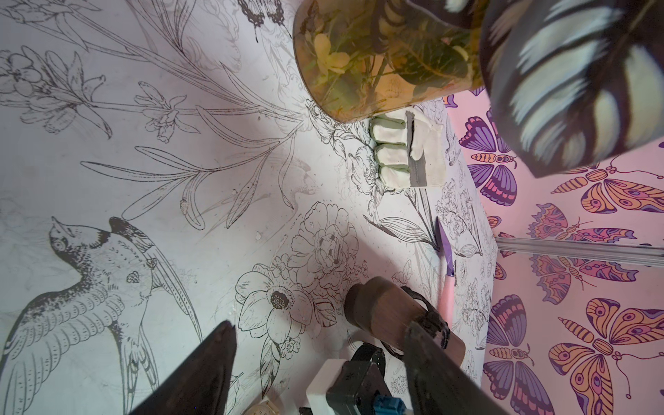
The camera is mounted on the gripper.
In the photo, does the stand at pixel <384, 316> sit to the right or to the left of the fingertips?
right

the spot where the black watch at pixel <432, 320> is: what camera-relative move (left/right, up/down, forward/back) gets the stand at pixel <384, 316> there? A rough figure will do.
right 6 cm, down 2 cm and forward 4 cm

